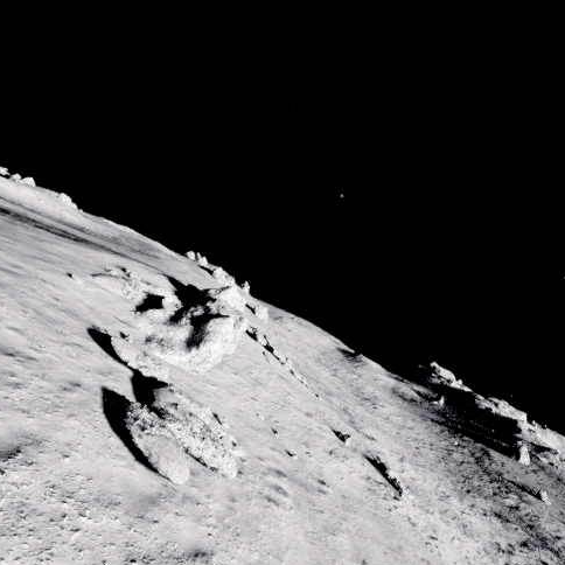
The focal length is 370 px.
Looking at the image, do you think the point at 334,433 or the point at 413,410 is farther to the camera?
the point at 413,410

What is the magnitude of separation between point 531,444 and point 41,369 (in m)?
90.2

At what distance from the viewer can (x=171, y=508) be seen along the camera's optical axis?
6683mm

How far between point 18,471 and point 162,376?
6.00 meters

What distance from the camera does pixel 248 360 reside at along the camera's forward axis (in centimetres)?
2069

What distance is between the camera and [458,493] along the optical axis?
33745mm

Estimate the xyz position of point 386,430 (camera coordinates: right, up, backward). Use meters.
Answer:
(12.98, -18.34, -46.69)

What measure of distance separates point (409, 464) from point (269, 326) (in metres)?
37.0

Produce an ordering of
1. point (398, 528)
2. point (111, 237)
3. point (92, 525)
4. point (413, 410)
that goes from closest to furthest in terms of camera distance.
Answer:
1. point (92, 525)
2. point (398, 528)
3. point (111, 237)
4. point (413, 410)

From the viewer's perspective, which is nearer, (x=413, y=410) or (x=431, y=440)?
(x=431, y=440)

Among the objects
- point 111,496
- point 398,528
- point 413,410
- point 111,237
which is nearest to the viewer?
point 111,496

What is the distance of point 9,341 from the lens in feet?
25.7

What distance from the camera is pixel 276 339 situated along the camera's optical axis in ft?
179

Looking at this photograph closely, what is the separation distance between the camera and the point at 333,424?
74.5ft

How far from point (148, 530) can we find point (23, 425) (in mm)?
2542

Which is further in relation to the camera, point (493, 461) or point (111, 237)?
point (493, 461)

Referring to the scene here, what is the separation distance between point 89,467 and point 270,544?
165 inches

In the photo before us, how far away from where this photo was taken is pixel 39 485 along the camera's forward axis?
5.16 m

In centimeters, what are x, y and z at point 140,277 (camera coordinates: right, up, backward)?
(-711, 25, -1888)

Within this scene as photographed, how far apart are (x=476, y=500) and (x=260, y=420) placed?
102 feet

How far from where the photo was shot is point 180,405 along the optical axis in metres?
9.43

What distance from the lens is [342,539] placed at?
10.8 metres

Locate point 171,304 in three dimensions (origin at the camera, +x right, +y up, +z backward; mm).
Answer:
(-5718, -1123, -19342)
